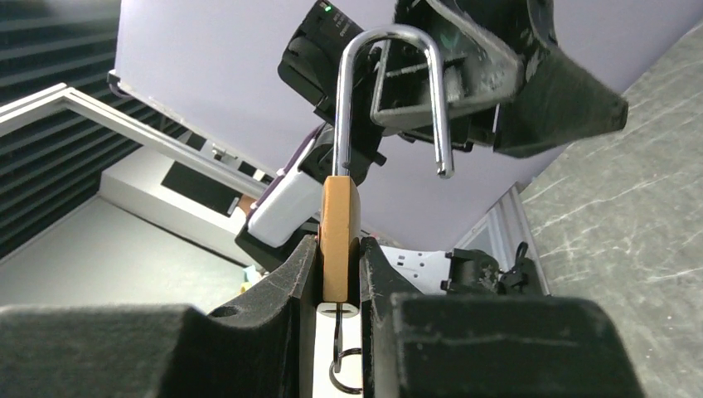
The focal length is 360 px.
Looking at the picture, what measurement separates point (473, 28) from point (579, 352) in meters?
0.14

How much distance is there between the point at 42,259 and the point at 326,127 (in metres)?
3.75

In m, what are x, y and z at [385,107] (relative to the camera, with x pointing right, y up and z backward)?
(0.014, 0.047, -0.187)

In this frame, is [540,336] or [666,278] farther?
[666,278]

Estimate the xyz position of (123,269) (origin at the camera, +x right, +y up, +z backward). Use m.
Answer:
(-2.083, -0.643, -3.161)

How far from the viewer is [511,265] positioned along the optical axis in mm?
621

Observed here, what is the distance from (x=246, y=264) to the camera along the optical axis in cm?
359.0

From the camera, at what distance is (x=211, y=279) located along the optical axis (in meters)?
3.37

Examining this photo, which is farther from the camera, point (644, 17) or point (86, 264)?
point (86, 264)

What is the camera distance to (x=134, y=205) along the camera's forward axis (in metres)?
3.43

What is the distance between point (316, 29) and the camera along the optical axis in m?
0.26

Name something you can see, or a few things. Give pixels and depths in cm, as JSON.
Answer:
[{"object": "brass padlock", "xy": [340, 232], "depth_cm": 12.1}, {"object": "silver shackle", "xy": [390, 33], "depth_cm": 16.9}]

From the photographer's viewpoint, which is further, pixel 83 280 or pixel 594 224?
pixel 83 280

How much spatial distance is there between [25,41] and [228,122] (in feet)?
7.08

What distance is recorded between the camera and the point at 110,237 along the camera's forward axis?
3.28 m

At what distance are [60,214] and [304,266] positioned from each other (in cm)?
404.3

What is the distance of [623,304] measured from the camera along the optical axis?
405 mm

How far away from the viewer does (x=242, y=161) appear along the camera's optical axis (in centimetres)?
88.5
